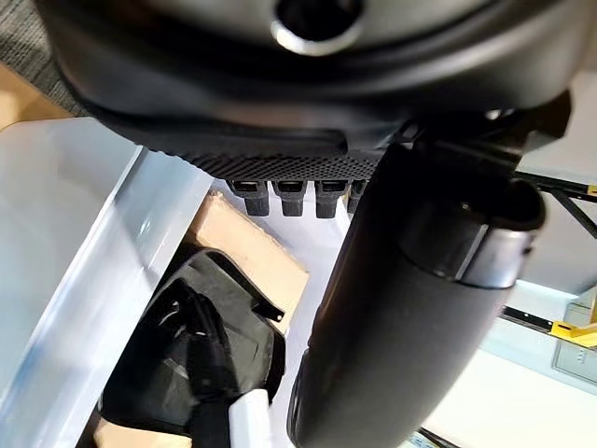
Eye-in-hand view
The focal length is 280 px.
Camera distance of the surface at 486,49?
=> about 39 millimeters
the depth at the surface at 428,325?
=> about 61 millimeters
which is deeper the surface at 265,270 or the surface at 206,206
=> the surface at 265,270
The surface at 268,281 or the surface at 376,326: which one is farther away from the camera?
=> the surface at 268,281
Can you tell how far the surface at 359,345 is from the camera?
=> about 69 millimeters
